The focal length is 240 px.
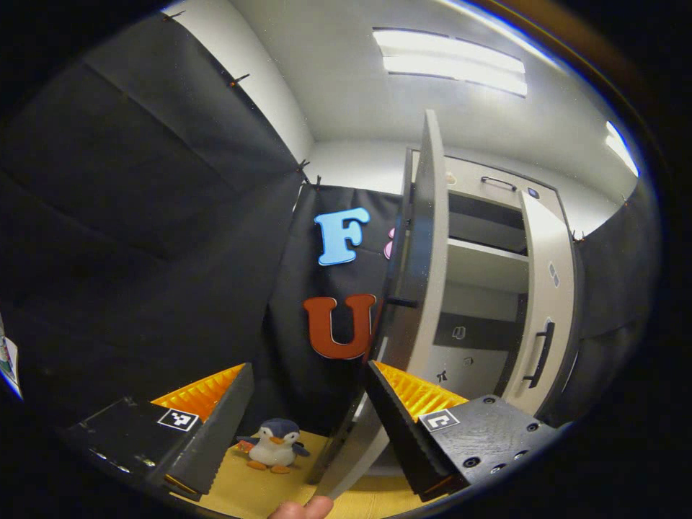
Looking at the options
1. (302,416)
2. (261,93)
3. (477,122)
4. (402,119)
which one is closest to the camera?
(302,416)

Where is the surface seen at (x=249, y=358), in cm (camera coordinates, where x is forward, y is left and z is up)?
(84.8, 40.1, -48.2)

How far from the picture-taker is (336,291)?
3.410ft

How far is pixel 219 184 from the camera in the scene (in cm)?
66.2

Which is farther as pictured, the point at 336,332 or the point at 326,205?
the point at 326,205

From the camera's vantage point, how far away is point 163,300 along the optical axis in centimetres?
48.2

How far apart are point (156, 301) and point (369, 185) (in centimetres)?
205.1

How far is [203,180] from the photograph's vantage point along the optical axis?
23.01 inches

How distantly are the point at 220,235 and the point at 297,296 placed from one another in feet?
1.58

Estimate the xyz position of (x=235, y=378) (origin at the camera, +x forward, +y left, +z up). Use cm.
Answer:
(11.1, 6.4, -8.1)

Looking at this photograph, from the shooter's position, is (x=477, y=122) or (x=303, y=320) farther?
(x=477, y=122)

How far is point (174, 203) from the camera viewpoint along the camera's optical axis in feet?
1.62

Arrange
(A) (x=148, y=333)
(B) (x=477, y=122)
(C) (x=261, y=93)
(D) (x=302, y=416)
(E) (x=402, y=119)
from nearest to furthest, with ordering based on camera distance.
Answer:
(A) (x=148, y=333) < (D) (x=302, y=416) < (C) (x=261, y=93) < (B) (x=477, y=122) < (E) (x=402, y=119)

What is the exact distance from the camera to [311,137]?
2.36 meters

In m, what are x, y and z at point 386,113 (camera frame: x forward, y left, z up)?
(1.807, -0.445, 1.589)

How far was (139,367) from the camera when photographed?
14.37 inches

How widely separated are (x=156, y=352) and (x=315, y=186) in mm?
1336

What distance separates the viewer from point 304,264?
111.4 cm

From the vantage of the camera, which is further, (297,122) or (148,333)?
(297,122)

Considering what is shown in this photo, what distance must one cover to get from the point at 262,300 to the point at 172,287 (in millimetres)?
484

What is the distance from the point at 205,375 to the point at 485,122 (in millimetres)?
2787

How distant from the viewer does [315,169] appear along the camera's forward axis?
7.727 ft

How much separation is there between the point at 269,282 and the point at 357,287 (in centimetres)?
40.3
